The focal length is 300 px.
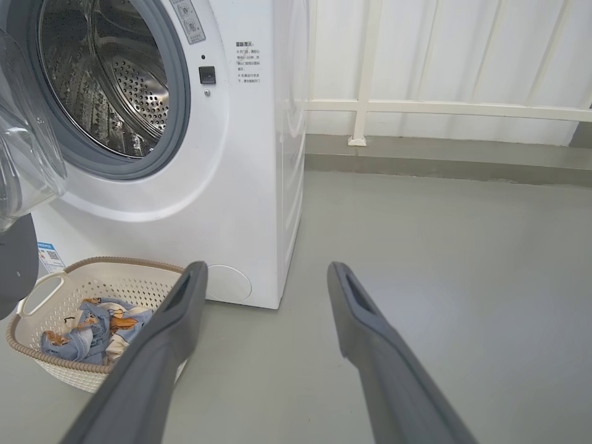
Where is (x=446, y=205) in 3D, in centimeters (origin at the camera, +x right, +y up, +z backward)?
(46.8, 5.1, -102.7)

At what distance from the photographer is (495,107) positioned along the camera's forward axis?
3.671ft

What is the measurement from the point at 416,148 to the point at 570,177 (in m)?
0.507

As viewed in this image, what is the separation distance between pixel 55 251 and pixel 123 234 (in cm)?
21.0

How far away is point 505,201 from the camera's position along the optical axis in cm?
105.1

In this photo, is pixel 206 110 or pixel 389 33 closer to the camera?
pixel 206 110

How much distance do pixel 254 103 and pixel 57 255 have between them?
57.5 cm

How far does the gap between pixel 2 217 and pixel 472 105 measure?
1305mm

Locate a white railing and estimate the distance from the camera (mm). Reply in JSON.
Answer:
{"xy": [417, 108], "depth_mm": 1150}

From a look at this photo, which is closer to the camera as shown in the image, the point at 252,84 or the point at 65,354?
the point at 252,84

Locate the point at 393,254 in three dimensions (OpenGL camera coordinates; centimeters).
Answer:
(24.2, -8.2, -81.2)

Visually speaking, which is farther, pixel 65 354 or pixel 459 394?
pixel 459 394

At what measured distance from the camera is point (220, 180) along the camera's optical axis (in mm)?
458

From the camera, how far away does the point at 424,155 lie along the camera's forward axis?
1202mm

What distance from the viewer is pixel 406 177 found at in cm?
119.0

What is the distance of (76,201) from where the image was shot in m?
0.528

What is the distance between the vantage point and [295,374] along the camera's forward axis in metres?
0.527

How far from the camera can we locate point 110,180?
1.663 feet
